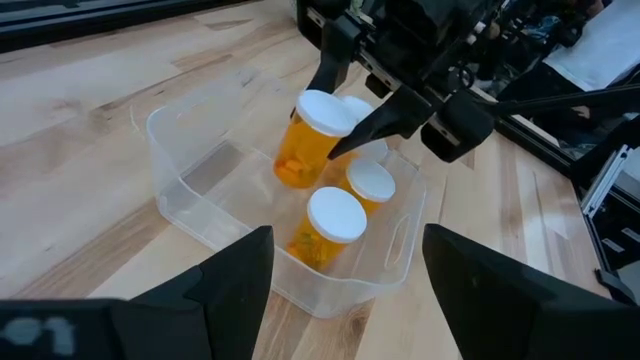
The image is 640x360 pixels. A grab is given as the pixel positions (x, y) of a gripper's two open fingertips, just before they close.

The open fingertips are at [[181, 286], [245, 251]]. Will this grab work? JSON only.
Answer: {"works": false, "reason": "off_balance"}

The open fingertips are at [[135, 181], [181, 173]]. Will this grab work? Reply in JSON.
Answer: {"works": true}

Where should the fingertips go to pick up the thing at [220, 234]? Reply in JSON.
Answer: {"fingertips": [[156, 220], [186, 164]]}

